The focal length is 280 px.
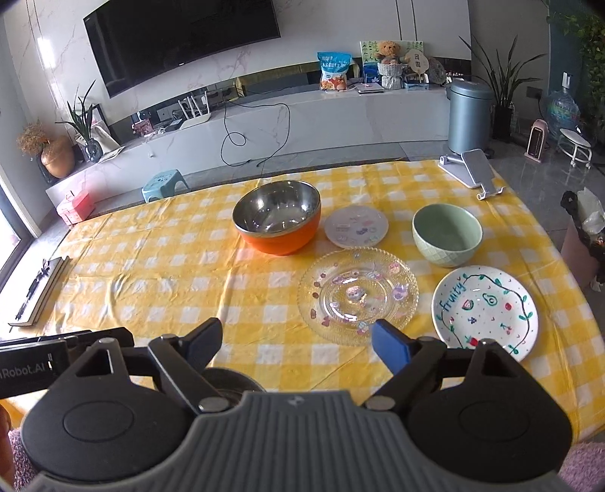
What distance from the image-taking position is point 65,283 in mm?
493

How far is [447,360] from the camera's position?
8.1cm

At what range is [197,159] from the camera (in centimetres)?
159.6

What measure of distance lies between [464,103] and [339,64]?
2.408 ft

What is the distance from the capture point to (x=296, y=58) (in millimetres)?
1388

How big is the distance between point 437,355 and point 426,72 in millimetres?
1797

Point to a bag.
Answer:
(582,235)

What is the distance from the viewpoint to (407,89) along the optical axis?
132.1 cm

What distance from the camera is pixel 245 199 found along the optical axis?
425 mm

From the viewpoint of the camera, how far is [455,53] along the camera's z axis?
4.041 ft

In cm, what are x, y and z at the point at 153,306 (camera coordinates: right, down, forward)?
(-22.5, 8.0, 39.8)

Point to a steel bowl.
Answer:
[227,382]

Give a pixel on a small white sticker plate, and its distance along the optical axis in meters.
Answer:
(356,226), 0.434 meters

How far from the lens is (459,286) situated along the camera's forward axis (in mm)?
315

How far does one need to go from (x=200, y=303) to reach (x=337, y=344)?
0.202 m

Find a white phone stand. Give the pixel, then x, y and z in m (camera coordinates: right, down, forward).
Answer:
(473, 168), at (0.322, -0.158, 0.432)

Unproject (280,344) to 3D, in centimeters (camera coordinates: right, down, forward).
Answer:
(-2.0, 10.5, 32.0)

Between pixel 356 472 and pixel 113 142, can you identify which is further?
pixel 113 142

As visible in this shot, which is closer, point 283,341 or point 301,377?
point 301,377

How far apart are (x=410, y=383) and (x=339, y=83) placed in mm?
1708

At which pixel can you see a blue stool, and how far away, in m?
[165,184], 1.334 m

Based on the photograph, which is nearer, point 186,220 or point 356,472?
point 356,472

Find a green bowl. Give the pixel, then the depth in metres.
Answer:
(447, 235), 0.362 metres
